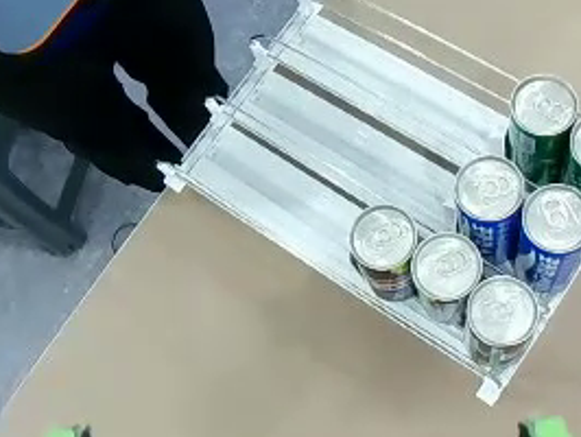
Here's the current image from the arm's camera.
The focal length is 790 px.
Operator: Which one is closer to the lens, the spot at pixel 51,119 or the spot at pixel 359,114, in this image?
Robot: The spot at pixel 359,114
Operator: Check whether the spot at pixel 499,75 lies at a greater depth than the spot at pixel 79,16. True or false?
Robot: False
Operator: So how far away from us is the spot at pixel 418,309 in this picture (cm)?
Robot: Approx. 67.0 centimeters
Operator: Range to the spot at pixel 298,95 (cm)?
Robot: Approx. 76.7 centimeters
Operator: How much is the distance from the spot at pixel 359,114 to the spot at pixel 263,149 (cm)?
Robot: Approx. 9.9 centimeters
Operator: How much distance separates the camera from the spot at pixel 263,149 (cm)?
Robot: Approx. 75.9 centimeters
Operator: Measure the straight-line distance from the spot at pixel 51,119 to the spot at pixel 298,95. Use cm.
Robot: Approx. 42.4 centimeters
